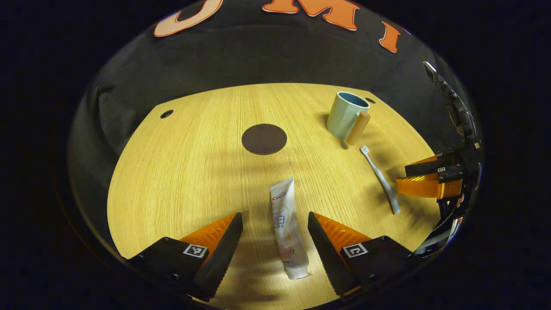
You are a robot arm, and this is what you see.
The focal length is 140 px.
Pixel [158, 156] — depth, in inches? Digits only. 9.7
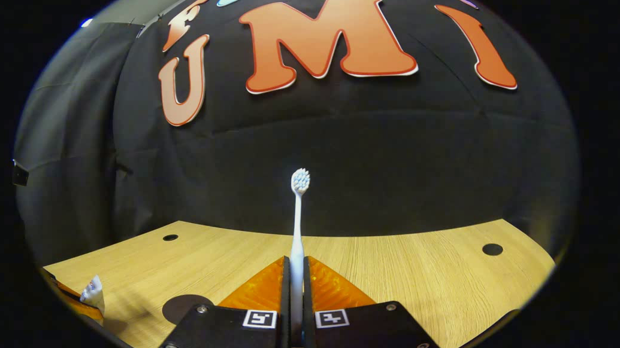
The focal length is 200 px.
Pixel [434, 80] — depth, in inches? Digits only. 10.7
